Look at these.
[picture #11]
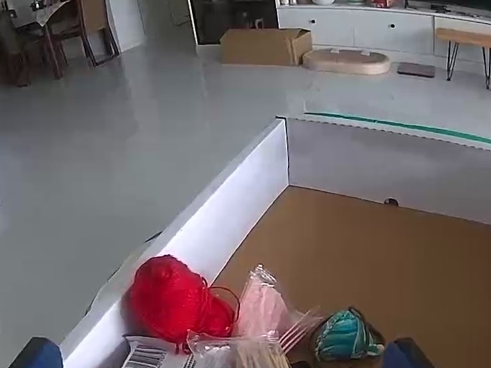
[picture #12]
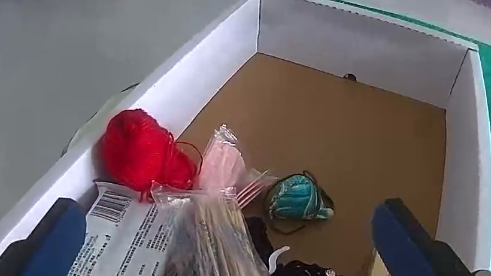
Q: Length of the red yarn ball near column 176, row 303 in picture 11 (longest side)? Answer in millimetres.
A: 89 mm end to end.
